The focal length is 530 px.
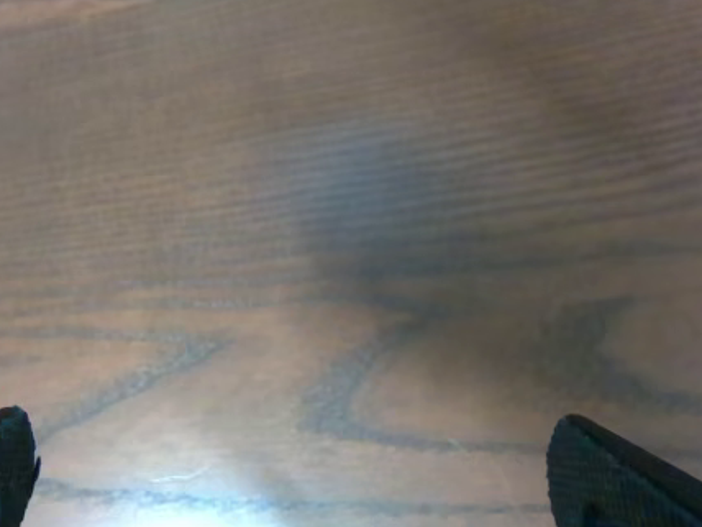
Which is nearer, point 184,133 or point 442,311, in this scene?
point 442,311

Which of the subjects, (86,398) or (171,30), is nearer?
(86,398)

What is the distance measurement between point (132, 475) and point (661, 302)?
0.219m

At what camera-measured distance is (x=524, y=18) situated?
0.809 ft

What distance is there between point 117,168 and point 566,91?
0.669 feet

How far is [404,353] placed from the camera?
0.708 ft

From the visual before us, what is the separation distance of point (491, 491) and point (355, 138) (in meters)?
0.152

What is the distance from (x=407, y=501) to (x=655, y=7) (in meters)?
0.231

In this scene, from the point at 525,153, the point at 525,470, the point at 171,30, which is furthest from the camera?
the point at 171,30

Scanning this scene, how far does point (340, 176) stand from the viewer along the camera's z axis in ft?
0.769

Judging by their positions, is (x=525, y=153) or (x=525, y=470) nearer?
(x=525, y=470)

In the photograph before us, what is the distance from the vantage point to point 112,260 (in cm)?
23.1

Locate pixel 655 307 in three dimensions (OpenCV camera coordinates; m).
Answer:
(0.114, 0.017, 0.216)

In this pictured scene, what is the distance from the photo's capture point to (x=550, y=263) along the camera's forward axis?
0.221 meters

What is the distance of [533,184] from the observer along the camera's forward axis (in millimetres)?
229

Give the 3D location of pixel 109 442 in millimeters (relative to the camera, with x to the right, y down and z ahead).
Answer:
(-102, 75, 213)

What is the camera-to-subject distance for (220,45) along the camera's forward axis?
253mm

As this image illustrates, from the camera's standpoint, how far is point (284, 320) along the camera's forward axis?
221mm

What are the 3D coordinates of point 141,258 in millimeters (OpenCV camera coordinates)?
(-94, -2, 230)

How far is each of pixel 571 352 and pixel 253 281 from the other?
5.04 inches

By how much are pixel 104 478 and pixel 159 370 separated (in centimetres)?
4.9

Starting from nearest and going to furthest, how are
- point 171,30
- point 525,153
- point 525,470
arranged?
point 525,470, point 525,153, point 171,30

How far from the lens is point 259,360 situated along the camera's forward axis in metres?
0.218
